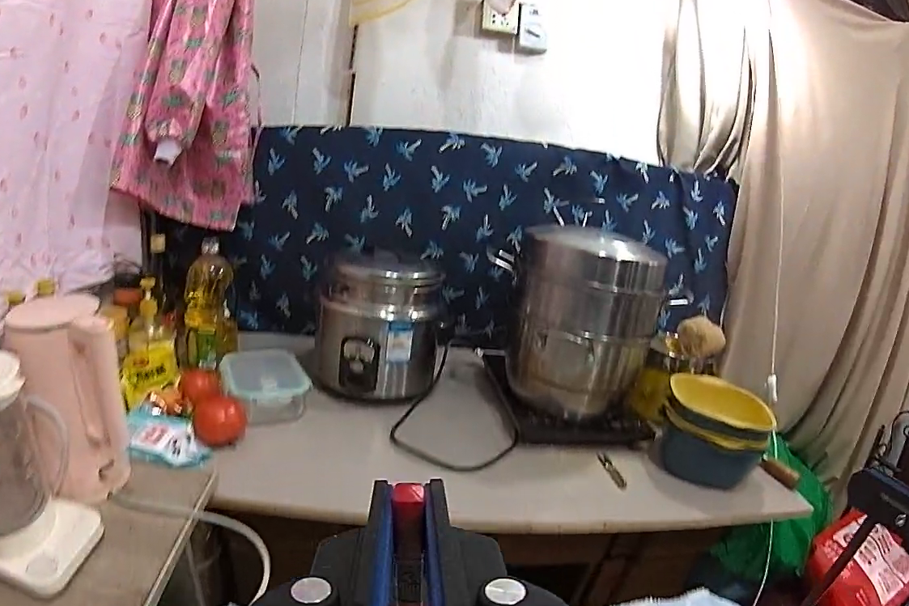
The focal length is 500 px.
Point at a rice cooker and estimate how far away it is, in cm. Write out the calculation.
Pixel: (380, 337)
Opposite edges: (371, 403), (384, 257)
Apparent size = √((384 - 371)² + (403 - 257)²) = 147 px
Real size ≈ 26.8 cm
Distance from the camera = focal length × real size / apparent size = 500 × 26.8 / 147 = 91.2 cm
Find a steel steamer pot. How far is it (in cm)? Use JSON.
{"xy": [594, 320], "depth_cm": 78.4}
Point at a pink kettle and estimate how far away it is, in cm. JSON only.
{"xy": [72, 396], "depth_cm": 47.7}
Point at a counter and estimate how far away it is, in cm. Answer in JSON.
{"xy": [489, 493], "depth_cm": 72.2}
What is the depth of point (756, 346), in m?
0.995
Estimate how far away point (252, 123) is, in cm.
93.7
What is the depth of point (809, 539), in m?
0.801
